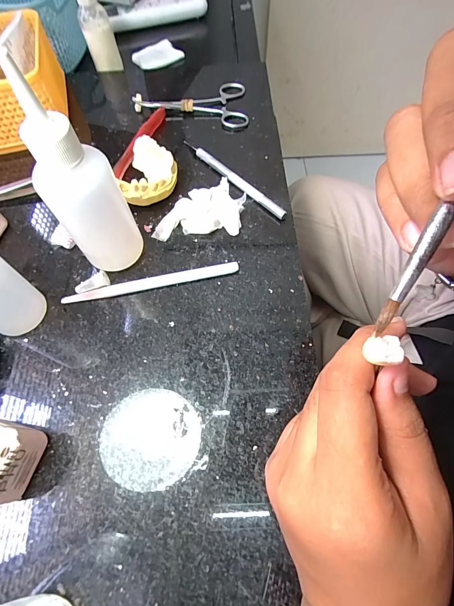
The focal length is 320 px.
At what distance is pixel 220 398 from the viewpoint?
214mm

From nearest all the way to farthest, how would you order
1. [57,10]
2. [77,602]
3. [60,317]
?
[77,602] < [60,317] < [57,10]

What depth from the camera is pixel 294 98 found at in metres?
1.160

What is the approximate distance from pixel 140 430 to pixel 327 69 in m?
1.234

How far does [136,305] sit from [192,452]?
0.371 ft

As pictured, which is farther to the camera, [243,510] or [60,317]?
[60,317]

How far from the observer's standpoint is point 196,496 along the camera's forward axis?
19.0 cm

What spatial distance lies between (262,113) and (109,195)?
0.727 feet

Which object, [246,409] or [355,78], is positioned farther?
[355,78]

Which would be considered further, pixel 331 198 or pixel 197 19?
pixel 197 19

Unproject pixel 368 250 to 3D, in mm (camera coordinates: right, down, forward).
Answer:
(171, -63, 385)

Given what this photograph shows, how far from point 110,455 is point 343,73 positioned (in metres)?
1.280

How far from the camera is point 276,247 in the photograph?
0.266 m

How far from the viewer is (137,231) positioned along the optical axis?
25.5 cm

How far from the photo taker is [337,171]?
146.7 centimetres

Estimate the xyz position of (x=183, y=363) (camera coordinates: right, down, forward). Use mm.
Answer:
(-31, 43, 226)

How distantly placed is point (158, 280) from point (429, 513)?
0.690ft

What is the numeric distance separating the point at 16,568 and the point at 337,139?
153.2 cm

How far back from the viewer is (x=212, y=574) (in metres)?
0.173

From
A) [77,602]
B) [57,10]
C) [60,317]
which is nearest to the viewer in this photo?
[77,602]

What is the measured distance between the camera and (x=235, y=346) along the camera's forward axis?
0.755ft

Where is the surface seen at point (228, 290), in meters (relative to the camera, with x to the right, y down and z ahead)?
(0.001, -0.010, 0.251)

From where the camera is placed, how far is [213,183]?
11.78 inches
